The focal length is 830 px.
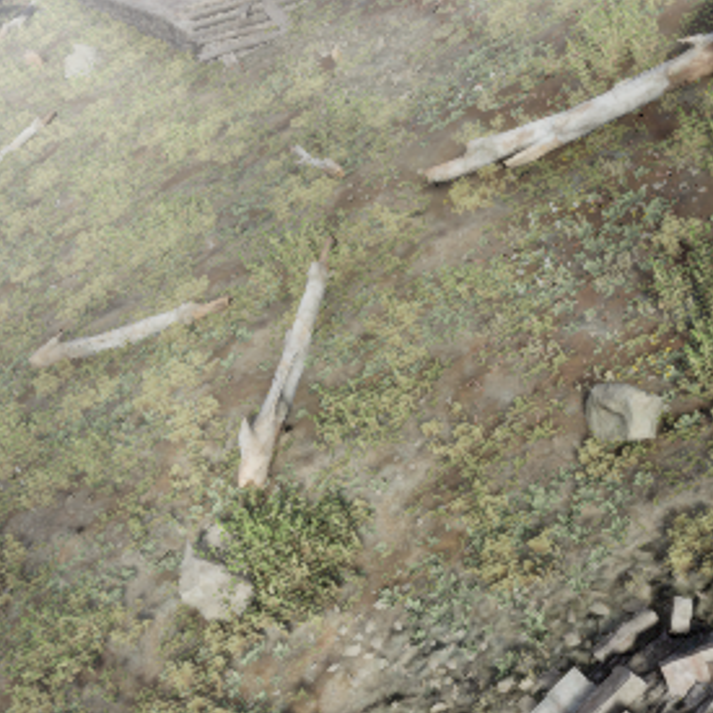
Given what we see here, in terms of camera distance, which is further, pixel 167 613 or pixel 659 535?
pixel 167 613

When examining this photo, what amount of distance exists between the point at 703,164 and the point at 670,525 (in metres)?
6.30

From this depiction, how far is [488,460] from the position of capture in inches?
396

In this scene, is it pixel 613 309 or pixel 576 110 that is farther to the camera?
pixel 576 110

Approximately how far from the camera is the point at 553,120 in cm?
1366

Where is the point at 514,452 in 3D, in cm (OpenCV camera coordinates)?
(199, 121, 999)

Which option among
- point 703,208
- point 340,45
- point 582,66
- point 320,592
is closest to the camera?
point 320,592

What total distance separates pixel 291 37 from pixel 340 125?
7.16 m

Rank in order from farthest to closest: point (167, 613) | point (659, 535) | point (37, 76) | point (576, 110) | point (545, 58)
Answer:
point (37, 76) → point (545, 58) → point (576, 110) → point (167, 613) → point (659, 535)

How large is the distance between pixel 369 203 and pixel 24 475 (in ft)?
23.3

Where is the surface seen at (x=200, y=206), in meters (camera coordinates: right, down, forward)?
(-3.11, -3.02, 18.96)

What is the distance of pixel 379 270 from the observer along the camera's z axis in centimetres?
1366

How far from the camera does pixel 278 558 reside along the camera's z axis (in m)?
10.3

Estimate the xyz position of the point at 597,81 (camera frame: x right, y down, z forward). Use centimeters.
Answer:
(423, -461, 1456)

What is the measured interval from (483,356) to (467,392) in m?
0.64

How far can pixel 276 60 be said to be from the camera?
24.4m

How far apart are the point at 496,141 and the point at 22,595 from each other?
9.73m

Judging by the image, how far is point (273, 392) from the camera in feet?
39.8

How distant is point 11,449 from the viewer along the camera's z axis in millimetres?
13693

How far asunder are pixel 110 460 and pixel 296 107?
442 inches

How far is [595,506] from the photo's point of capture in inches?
351

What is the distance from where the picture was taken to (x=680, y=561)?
7605mm

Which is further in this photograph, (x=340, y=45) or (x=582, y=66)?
(x=340, y=45)
